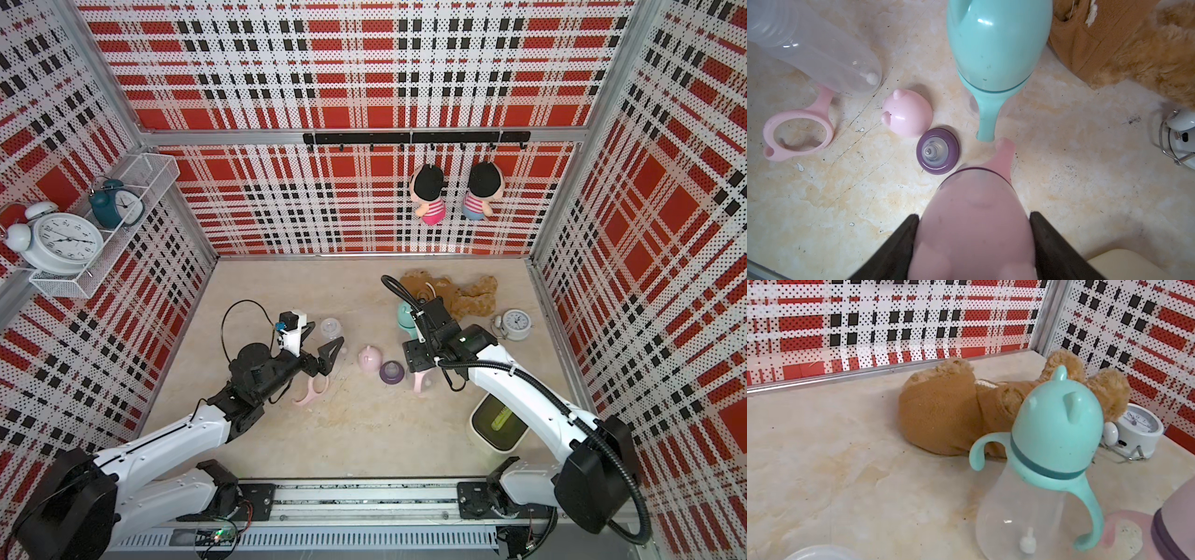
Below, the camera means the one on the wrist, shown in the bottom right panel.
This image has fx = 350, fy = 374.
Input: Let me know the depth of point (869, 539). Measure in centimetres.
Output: 33.8 centimetres.
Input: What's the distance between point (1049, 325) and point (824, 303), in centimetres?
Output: 54.3 centimetres.
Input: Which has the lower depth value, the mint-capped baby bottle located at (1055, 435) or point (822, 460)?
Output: The mint-capped baby bottle located at (1055, 435).
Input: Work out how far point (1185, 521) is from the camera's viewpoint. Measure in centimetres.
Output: 24.1 centimetres.
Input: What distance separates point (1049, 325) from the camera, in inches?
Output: 34.6 inches.
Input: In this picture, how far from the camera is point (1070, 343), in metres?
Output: 0.859 metres.
